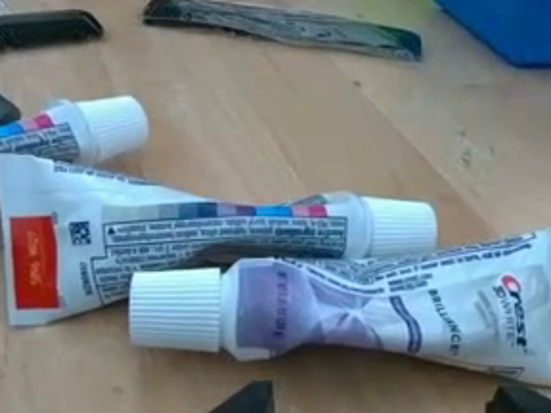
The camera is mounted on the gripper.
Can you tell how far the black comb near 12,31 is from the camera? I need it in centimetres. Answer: That's 25cm.
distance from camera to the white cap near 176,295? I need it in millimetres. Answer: 121mm from the camera.
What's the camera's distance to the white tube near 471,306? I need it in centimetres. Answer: 13cm from the camera.
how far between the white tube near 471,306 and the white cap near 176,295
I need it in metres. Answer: The distance is about 0.06m.
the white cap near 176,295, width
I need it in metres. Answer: Probably around 0.02m.
